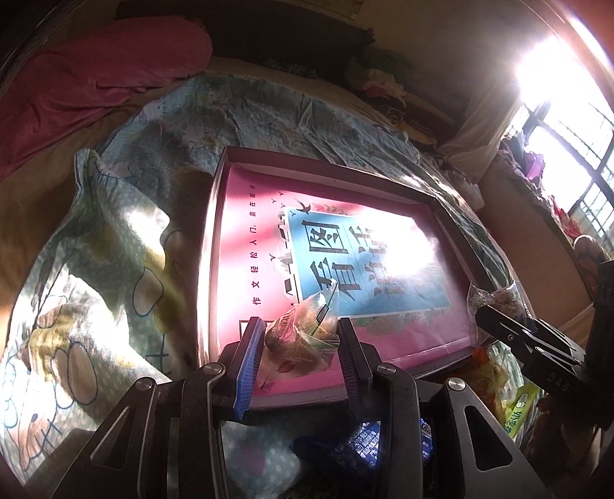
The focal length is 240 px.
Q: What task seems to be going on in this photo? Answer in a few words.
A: Moving wrapped packets into or out of a box.
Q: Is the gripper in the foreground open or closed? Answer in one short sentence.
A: It is partly open, with its fingers apart on either side of a packet.
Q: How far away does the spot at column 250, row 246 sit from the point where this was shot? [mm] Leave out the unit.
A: 179
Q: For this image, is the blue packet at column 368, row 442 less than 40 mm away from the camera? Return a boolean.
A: false
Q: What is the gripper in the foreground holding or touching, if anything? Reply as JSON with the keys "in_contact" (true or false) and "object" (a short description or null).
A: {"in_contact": true, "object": "clear crinkly plastic packet with something pale brown inside"}
